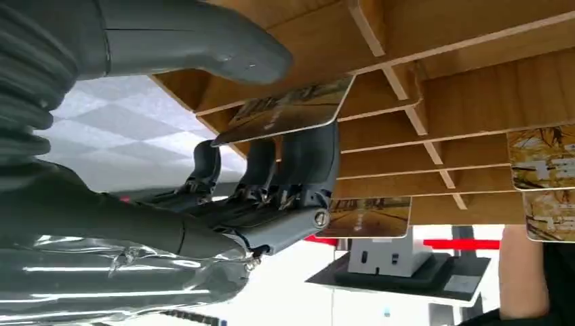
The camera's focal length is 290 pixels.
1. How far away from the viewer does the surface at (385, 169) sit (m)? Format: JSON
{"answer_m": 0.193}
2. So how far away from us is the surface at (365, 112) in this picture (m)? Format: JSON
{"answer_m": 0.153}
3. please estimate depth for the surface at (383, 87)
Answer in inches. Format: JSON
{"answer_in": 6.1}
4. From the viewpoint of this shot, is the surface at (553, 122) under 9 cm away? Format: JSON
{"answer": false}
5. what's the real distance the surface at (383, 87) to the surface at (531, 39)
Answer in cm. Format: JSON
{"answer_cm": 7.9}
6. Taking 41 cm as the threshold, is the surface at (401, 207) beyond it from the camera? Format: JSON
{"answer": false}
